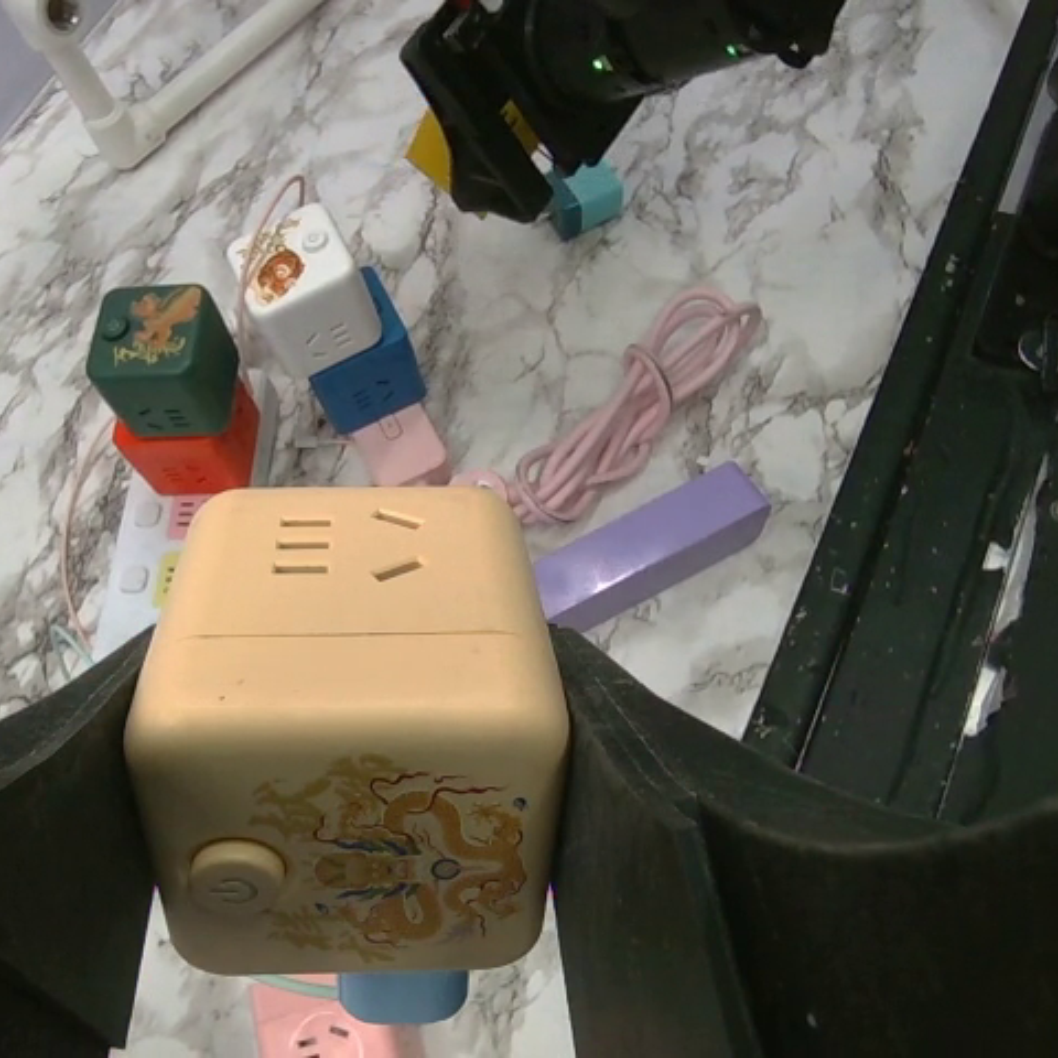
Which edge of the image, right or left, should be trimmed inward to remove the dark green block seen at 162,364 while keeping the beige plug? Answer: left
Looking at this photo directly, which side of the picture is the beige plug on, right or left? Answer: left
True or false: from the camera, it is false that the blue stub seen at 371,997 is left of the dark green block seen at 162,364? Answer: true
